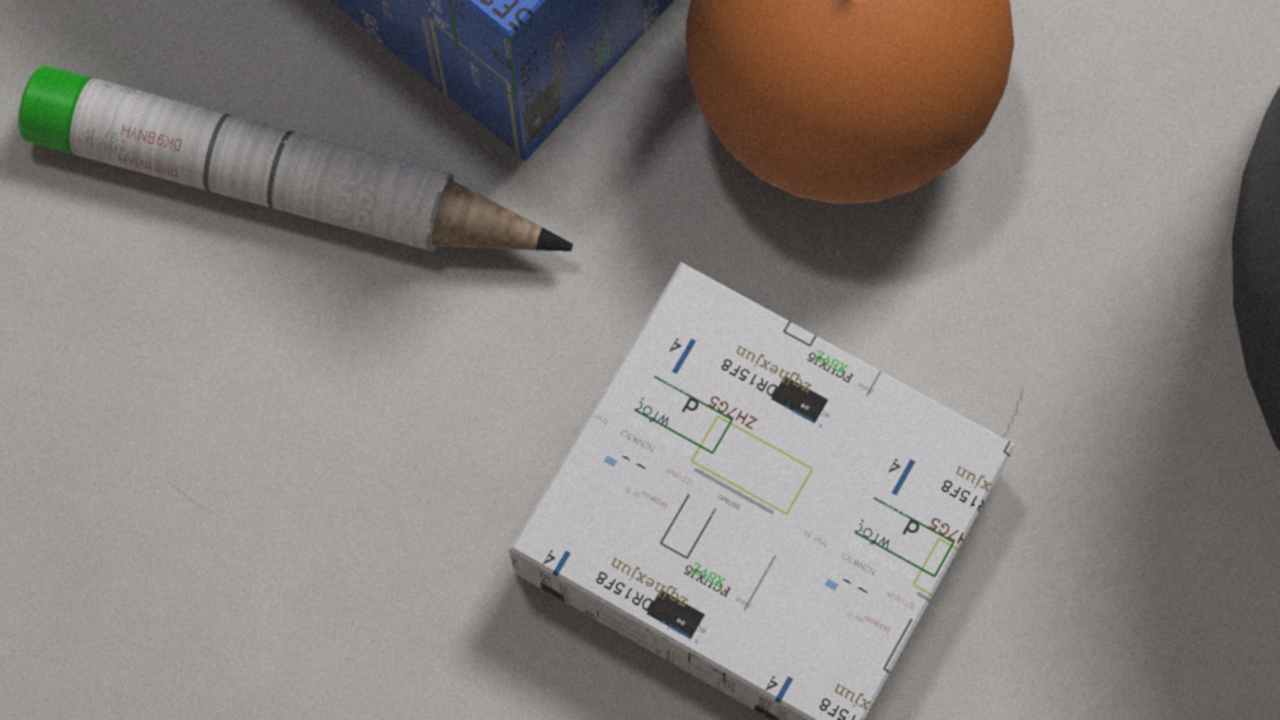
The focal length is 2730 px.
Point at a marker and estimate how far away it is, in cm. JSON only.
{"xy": [267, 165], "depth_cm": 63.7}
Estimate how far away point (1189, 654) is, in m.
0.624
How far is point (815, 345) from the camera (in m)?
0.613
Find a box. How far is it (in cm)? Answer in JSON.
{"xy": [759, 505], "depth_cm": 60.4}
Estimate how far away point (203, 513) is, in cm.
63.3
